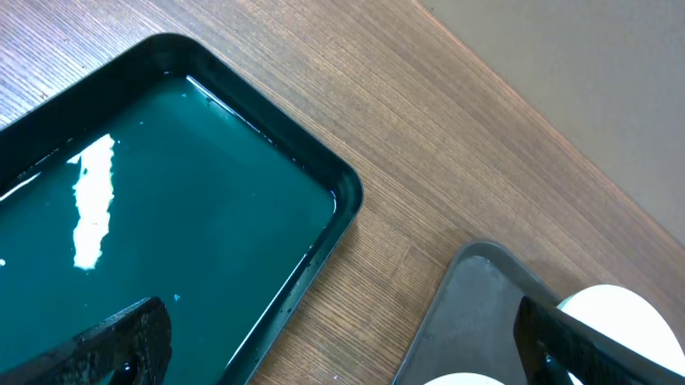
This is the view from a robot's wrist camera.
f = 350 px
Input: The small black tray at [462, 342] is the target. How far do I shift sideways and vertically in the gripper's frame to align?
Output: The gripper should go 10.1 cm right and 16.9 cm down.
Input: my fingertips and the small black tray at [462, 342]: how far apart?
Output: 24.0 cm, roughly.
